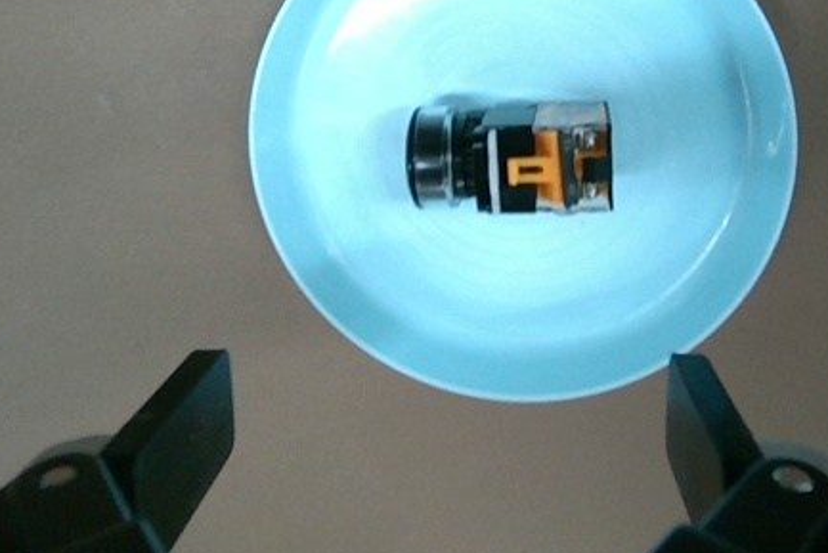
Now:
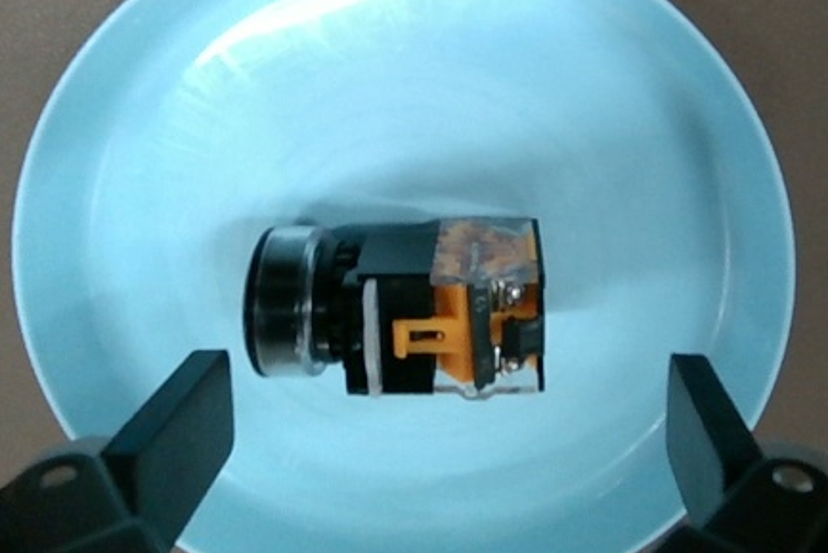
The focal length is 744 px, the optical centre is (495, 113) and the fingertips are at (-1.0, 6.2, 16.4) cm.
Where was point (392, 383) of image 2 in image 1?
[508, 205]
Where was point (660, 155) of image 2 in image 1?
[703, 65]
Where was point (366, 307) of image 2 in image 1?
[489, 148]
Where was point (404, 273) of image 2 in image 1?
[514, 125]
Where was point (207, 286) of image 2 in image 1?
[373, 157]
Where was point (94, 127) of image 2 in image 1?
[299, 43]
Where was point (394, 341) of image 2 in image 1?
[509, 174]
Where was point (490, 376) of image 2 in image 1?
[575, 199]
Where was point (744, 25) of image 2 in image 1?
out of view
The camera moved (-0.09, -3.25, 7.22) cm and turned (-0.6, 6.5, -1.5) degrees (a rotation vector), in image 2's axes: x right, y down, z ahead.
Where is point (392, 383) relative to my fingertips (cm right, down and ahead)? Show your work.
In image 1: (508, 205)
Lens distortion: small
Corrected for the turn = (508, 205) rotated by (0.6, -6.5, 1.5) degrees = (421, 197)
Parallax in y = 197 - 383 = -186 px
Pixels from centre = 197 - 113 = 84 px
Depth = (focal length * move down - pixels from centre * move ahead) / parallax = (744 * (-3.25) - 84 * 7.22) / (-186) = (-2418 - 606.48) / (-186) = -3024.48 / (-186) = 16.3 cm
Right of the camera = (x - centre x) * depth / focal length = (392 - 495) * 16.3 / 744 = -2.3 cm
Down from the camera = (y - centre y) * depth / focal length = (383 - 113) * 16.3 / 744 = 5.9 cm
From the fingertips = (right, down, depth) - fingertips = (-2.3, 5.9, 16.3) - (-1.0, 6.2, 16.4) = (-1.3, -0.3, -0.1) cm
Between the fingers? yes
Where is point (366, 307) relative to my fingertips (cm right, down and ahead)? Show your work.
In image 1: (489, 148)
Lens distortion: small
Corrected for the turn = (489, 148) rotated by (0.6, -6.5, 1.5) degrees = (403, 139)
Parallax in y = 139 - 307 = -168 px
Pixels from centre = 139 - 113 = 26 px
Depth = (focal length * move down - pixels from centre * move ahead) / parallax = (744 * (-3.25) - 26 * 7.22) / (-168) = (-2418 - 187.72) / (-168) = -2605.72 / (-168) = 15.5 cm
Right of the camera = (x - centre x) * depth / focal length = (366 - 495) * 15.5 / 744 = -2.7 cm
Down from the camera = (y - centre y) * depth / focal length = (307 - 113) * 15.5 / 744 = 4.0 cm
From the fingertips = (right, down, depth) - fingertips = (-2.7, 4.0, 15.5) - (-1.0, 6.2, 16.4) = (-1.7, -2.2, -0.9) cm
Between the fingers? no
